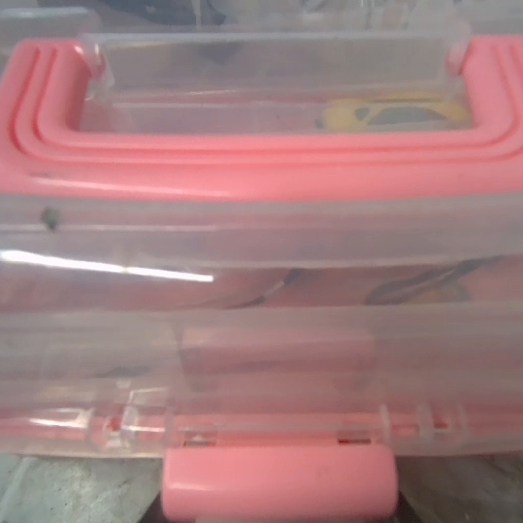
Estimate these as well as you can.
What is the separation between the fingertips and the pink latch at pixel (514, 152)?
It's 94 millimetres.
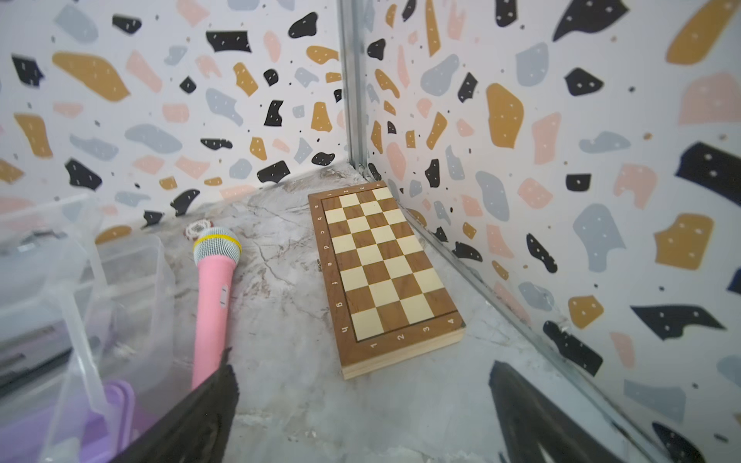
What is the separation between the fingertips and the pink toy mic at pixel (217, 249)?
It's 268 millimetres.
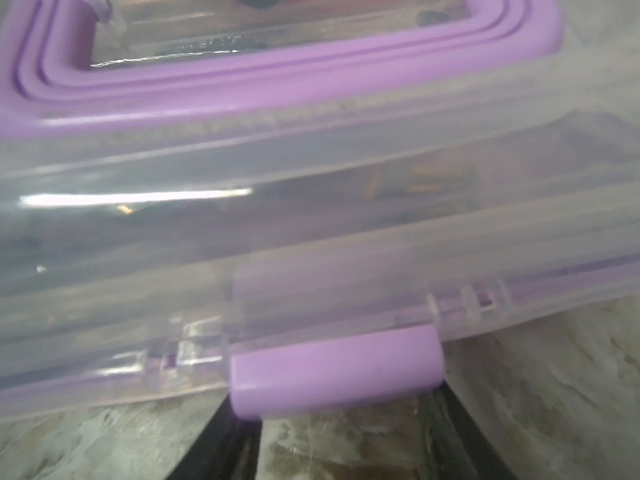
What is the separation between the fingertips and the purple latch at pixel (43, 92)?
It's 104 millimetres.
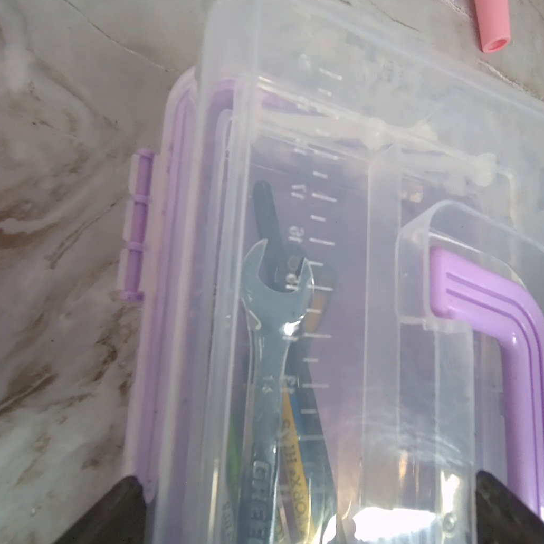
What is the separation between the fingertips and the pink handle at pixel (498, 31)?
It's 360 millimetres.
